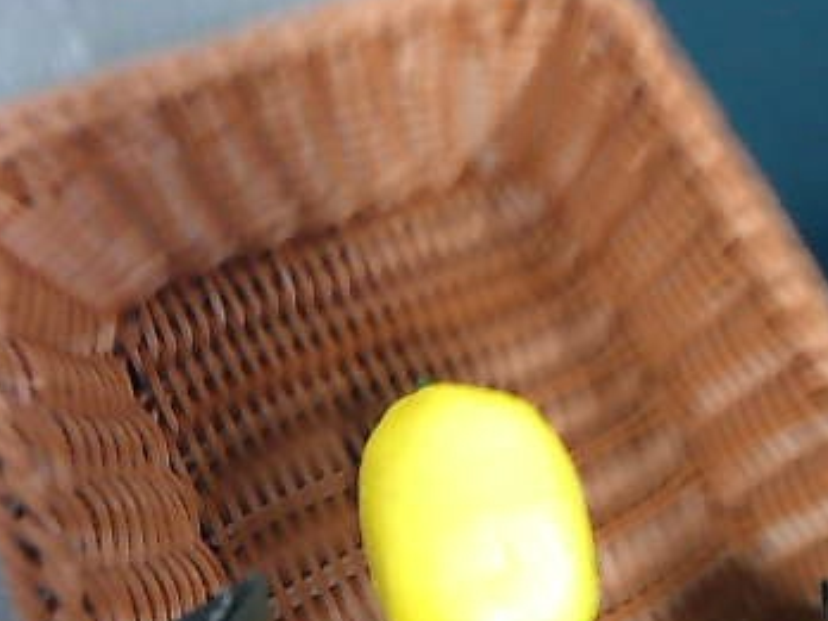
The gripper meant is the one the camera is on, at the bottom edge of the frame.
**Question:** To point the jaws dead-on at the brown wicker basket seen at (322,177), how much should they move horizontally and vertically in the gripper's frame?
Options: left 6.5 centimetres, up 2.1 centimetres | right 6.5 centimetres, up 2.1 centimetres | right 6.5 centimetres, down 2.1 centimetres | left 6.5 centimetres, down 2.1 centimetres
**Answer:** left 6.5 centimetres, up 2.1 centimetres

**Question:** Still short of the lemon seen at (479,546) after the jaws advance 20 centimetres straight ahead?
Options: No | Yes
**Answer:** No

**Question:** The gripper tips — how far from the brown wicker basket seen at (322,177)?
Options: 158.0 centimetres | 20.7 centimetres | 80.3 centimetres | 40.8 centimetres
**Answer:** 20.7 centimetres

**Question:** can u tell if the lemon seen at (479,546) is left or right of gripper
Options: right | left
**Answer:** left

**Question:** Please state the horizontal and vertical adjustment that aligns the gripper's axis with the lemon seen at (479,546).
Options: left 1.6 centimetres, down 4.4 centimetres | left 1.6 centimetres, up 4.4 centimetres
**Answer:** left 1.6 centimetres, down 4.4 centimetres

